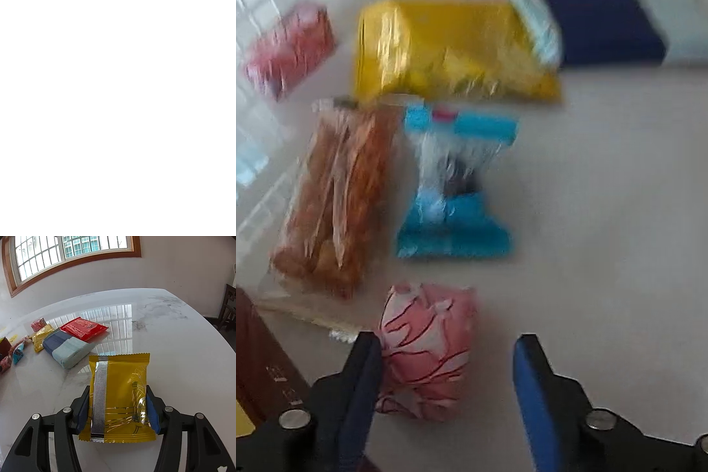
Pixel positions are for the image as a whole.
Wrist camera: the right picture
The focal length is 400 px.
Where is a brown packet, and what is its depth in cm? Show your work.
Pixel: (340, 196)
Endpoints: (312, 287), (369, 108)
Apparent span = √((369 − 312)² + (287 − 108)²) = 188 px
Real span ≈ 7.8 cm
Distance from the camera = focal length × real span ÷ apparent span = 400 × 7.8 ÷ 188 = 16.6 cm
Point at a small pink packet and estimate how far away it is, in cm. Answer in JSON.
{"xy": [291, 47], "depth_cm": 17.1}
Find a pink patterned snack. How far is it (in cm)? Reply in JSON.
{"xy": [427, 352], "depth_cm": 12.5}
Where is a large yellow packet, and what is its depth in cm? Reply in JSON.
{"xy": [444, 51], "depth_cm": 17.0}
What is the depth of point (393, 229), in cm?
16.7
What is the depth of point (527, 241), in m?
0.162
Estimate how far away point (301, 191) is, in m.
0.159
